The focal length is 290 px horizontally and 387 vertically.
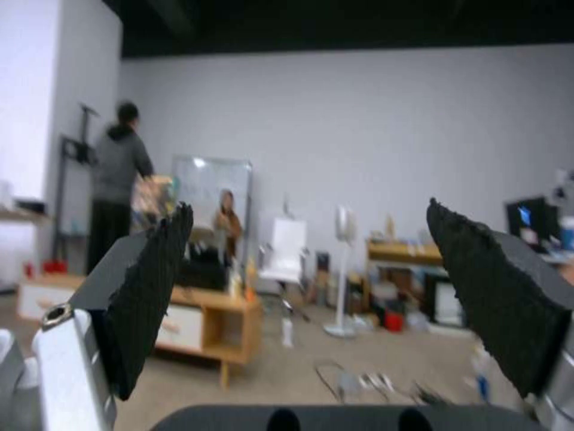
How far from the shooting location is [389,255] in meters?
3.877

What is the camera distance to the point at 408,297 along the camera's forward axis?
13.212ft

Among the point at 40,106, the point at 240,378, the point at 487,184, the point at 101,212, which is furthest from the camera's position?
the point at 487,184

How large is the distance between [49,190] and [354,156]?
4245 millimetres

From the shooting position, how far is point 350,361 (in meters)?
2.328

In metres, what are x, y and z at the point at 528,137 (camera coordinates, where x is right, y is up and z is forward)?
(3.591, 0.876, 4.319)

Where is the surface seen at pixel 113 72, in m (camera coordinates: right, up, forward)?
(-2.757, 1.709, 4.606)

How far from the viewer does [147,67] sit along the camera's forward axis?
5.402 meters

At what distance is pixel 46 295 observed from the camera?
6.739 ft

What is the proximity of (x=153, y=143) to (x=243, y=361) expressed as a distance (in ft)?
14.792

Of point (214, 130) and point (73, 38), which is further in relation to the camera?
point (214, 130)

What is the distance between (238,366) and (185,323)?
480 mm

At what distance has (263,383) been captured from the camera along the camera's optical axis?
1.894 metres

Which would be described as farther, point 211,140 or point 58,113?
point 211,140

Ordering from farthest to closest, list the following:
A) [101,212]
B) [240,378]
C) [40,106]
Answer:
1. [40,106]
2. [101,212]
3. [240,378]

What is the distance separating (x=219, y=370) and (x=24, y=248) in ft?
8.635

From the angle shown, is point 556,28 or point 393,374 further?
point 556,28

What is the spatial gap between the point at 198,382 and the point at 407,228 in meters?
3.691

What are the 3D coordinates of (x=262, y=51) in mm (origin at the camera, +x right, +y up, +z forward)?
(-425, 2153, 5086)

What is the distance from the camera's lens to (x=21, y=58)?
3568mm

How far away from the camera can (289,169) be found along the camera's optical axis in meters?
4.979

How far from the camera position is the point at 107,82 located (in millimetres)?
4512

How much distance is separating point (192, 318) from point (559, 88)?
218.96 inches
